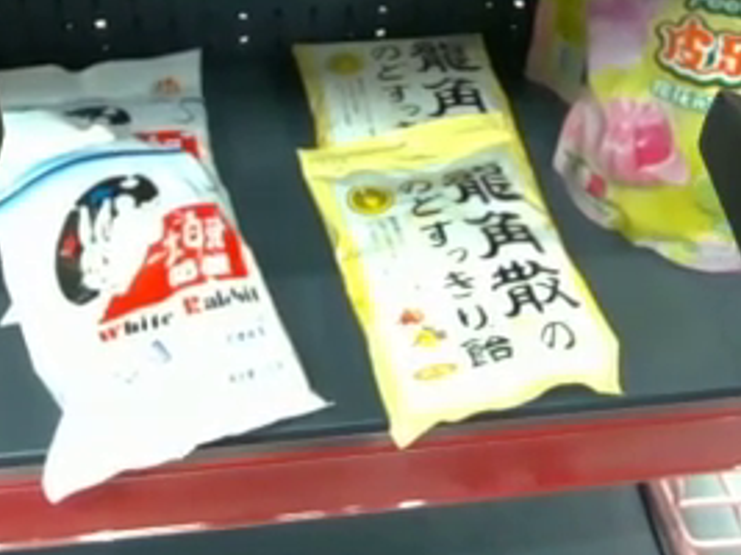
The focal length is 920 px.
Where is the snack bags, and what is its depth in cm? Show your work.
Pixel: (459, 242)
Edge pixels: (354, 308), (559, 238)
Span in the image = √((559 - 354)² + (308 - 238)²) = 217 px
Real span ≈ 10.6 cm
Distance = focal length × real span / span in the image = 920 × 10.6 / 217 = 44.9 cm
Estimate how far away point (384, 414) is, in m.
0.388
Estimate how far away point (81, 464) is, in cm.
35.6
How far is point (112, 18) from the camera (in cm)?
52.0
